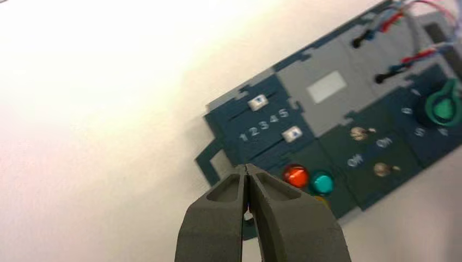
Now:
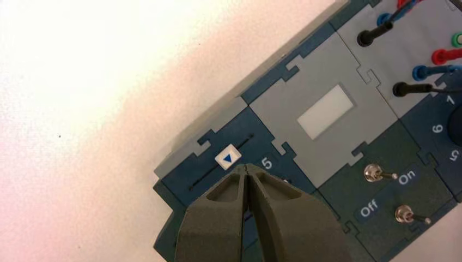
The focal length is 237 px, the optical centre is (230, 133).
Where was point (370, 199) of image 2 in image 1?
[355, 153]
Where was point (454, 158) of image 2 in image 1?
[419, 133]
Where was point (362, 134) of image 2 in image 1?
[351, 104]
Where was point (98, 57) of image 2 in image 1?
[173, 43]
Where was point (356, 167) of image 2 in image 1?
[347, 127]
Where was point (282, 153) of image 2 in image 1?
[294, 108]
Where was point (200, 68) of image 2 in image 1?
[241, 60]
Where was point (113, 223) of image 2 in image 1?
[155, 163]
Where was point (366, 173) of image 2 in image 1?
[353, 133]
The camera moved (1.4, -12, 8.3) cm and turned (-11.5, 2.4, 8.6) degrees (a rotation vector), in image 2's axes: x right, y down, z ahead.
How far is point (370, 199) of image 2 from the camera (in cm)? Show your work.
Match in image 1: (355, 153)
Lens distortion: small
Without the rotation = (355, 153) rotated by (11.5, -2.4, -8.6) degrees = (342, 87)
Disparity in y = 87 - 199 = -112 px
Pixels from centre = 87 - 133 = -46 px
Depth = (focal length * move down - pixels from centre * move ahead) / disparity = (237 * (-12) - (-46) * 8.3) / (-112) = (-2844 - (-381.8)) / (-112) = -2462.2 / (-112) = 22.0 cm
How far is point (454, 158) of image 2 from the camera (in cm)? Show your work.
Match in image 1: (419, 133)
Lens distortion: small
Without the rotation = (419, 133) rotated by (11.5, -2.4, -8.6) degrees = (403, 58)
Disparity in y = 58 - 158 = -100 px
Pixels from centre = 58 - 133 = -75 px
Depth = (focal length * move down - pixels from centre * move ahead) / disparity = (237 * (-12) - (-75) * 8.3) / (-100) = (-2844 - (-622.5)) / (-100) = -2221.5 / (-100) = 22.2 cm
